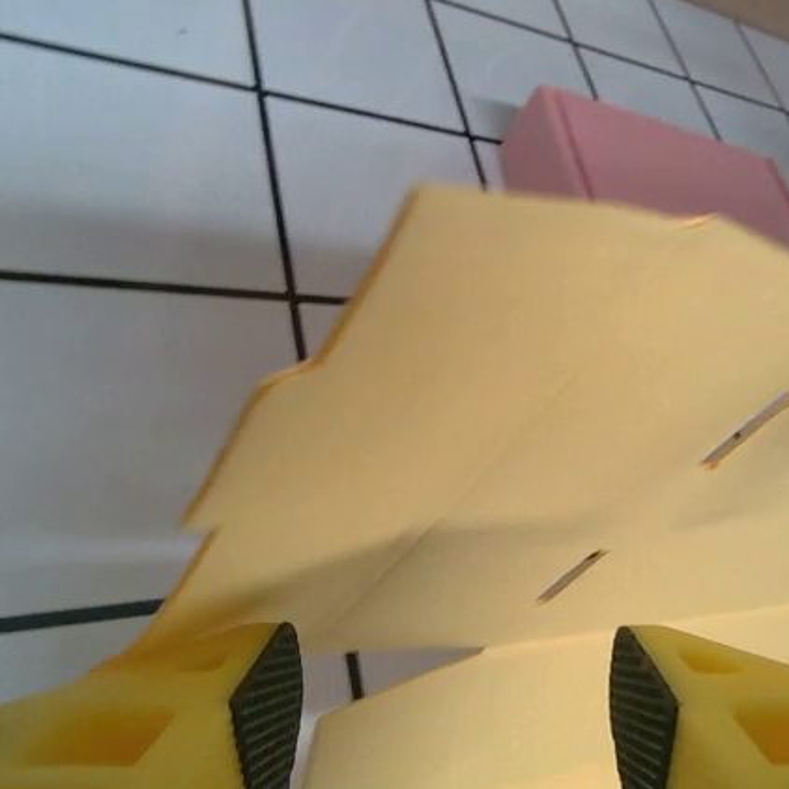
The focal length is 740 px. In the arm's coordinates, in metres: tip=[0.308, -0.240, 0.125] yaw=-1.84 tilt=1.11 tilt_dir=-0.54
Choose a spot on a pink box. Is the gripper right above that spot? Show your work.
Pink box: at (580, 146)
Going straight down, the gripper lands at: (227, 759)
Gap right in the picture ≈ 0.097 m
Gap up in the picture ≈ 0.231 m
Picture right, in the arm's axes = (cos(yaw), sin(yaw)) = (cos(-1.84), sin(-1.84)) = (-0.266, -0.964)
Picture up, in the arm's axes = (-sin(yaw), cos(yaw)) = (0.964, -0.266)
Move = gap right · picture right + gap up · picture up = 0.097 · (-0.266, -0.964) + 0.231 · (0.964, -0.266) = (0.197, -0.155) m
New position = tip + move = (0.308, -0.240) + (0.197, -0.155) = (0.505, -0.395) m
Length of the move = √(0.197² + (-0.155)²) = 0.251 m
Lined up (within 0.02 m)? 0.251 ≥ 0.02, so no
